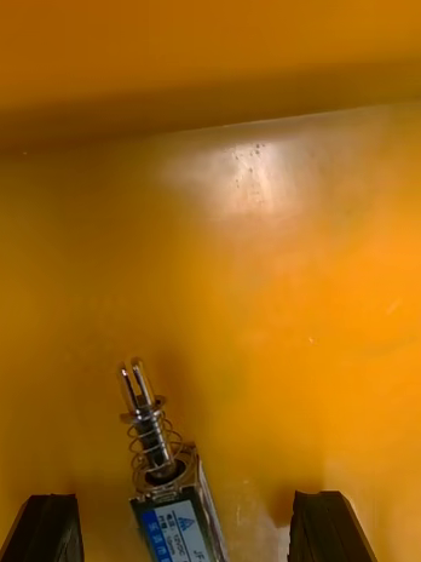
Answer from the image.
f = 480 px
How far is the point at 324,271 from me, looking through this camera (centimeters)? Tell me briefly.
Measured from the camera, the point at 324,271 is 10.0cm away.
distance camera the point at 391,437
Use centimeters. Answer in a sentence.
In this image, the depth of the point at 391,437 is roughly 10.9cm.
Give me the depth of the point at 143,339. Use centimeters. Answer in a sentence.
Along the camera's viewing axis, the point at 143,339 is 9.8cm out.
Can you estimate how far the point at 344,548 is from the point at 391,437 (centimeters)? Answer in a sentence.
The distance from the point at 391,437 to the point at 344,548 is 3.2cm.
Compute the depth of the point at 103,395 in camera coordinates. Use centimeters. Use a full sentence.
The distance from the camera to the point at 103,395 comes out to 10.0cm.
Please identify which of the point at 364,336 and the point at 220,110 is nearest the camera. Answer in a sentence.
Between the point at 364,336 and the point at 220,110, the one more in the foreground is the point at 220,110.
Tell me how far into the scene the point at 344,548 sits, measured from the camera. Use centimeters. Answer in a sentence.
The distance from the camera to the point at 344,548 is 8.4cm.
